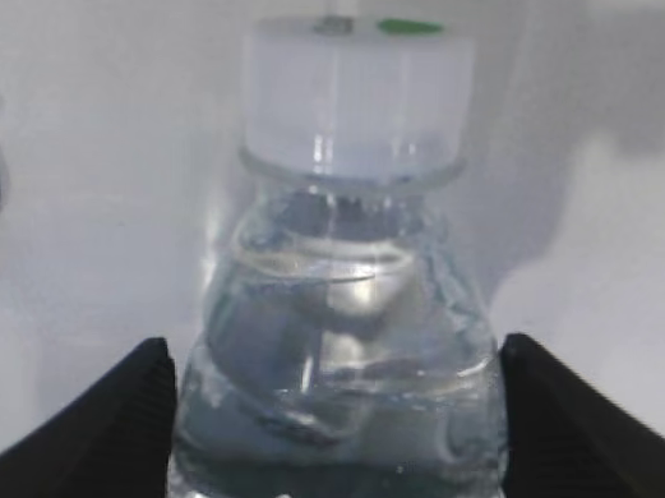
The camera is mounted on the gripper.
**Question:** From where this photo was taken, how far away is the point at (545, 129)?
**Answer:** It's about 12.2cm away.

**Question:** What depth would a depth sensor at the camera report for the point at (416, 124)?
**Answer:** 11.5cm.

**Question:** What is the Euclidean distance between the point at (264, 395) and the point at (4, 139)?
**Answer:** About 7.1cm, straight-line.

**Question:** Depth of the point at (4, 139) from the viewer?
**Answer:** It's about 12.0cm away.

